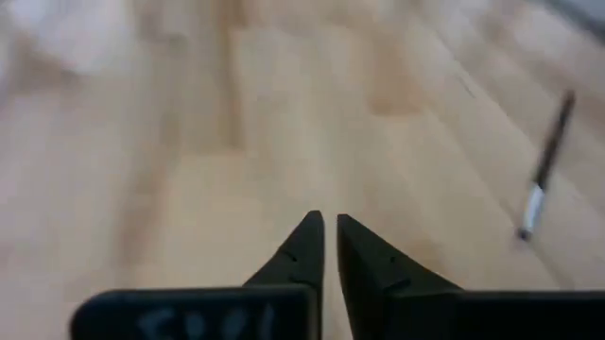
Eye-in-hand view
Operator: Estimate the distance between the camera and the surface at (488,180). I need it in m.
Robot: Approx. 0.178 m.
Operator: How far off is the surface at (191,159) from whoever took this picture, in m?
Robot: Approx. 0.188 m.
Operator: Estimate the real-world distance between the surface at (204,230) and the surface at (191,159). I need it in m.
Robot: Approx. 0.053 m.
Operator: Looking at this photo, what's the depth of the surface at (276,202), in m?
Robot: Approx. 0.168 m.
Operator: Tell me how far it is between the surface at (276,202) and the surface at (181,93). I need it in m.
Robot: Approx. 0.126 m.
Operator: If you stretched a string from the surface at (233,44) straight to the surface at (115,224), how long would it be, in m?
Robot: Approx. 0.190 m.
